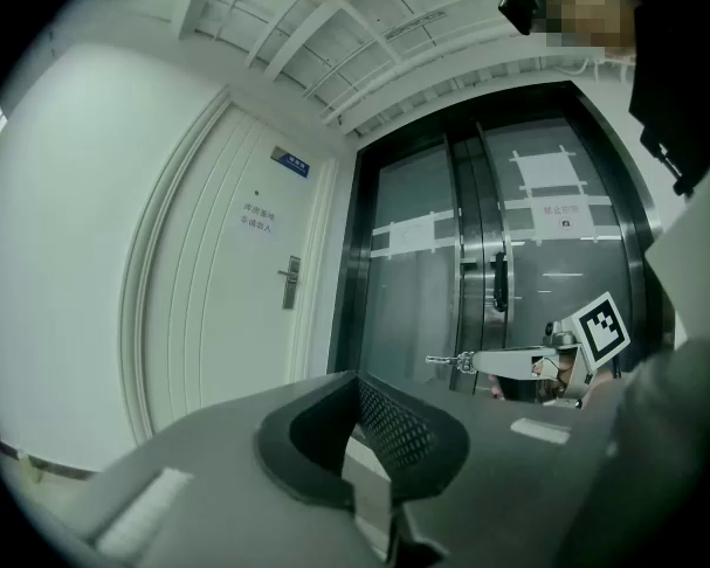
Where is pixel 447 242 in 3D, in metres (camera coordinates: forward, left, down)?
(0.942, -0.535, -0.243)

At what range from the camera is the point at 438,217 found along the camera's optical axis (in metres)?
1.008

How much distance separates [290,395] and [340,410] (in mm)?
30

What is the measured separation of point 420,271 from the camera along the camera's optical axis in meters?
1.032

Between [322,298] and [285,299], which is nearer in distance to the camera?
[285,299]

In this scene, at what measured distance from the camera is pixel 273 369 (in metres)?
0.973

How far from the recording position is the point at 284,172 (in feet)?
3.397

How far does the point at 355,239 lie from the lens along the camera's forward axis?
1.370 m

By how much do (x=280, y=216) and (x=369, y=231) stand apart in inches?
26.83

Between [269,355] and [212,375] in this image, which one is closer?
[212,375]

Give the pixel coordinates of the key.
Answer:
(448, 361)

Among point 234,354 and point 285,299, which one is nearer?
point 234,354

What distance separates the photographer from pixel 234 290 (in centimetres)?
84.4

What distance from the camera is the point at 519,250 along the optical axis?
619 millimetres

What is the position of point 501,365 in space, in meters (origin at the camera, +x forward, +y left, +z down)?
(0.155, -0.166, 0.093)

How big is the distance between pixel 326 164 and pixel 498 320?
1565 mm

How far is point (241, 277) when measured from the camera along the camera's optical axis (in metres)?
0.872

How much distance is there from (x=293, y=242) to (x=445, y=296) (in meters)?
0.977
